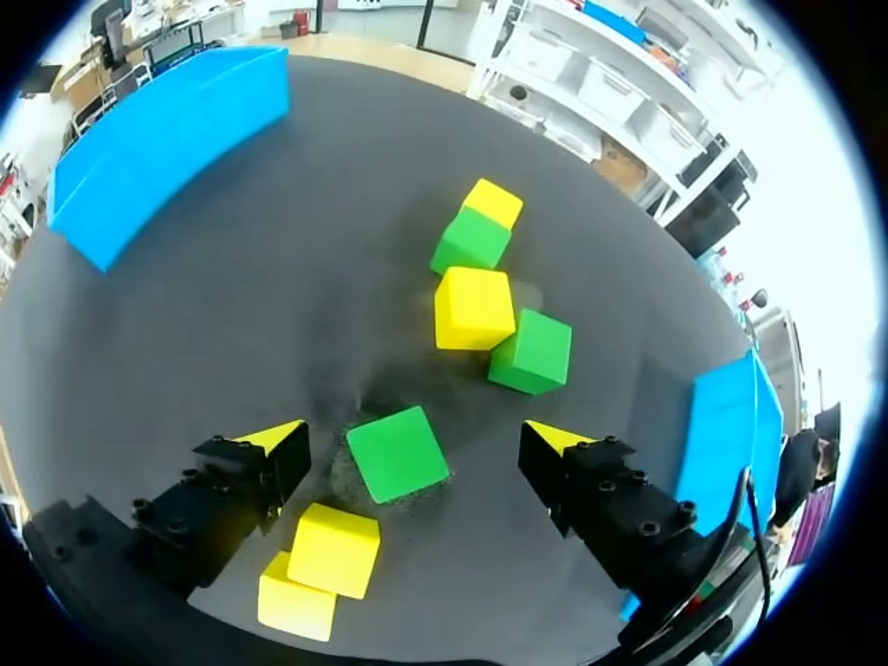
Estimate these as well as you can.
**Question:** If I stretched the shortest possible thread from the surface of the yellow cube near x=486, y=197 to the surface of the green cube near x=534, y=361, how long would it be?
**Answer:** 0.050 m.

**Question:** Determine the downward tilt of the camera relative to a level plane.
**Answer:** 66°.

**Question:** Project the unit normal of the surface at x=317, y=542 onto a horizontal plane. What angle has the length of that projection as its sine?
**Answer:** 2°.

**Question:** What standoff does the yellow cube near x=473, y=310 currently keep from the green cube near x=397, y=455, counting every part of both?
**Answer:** 0.035 m.

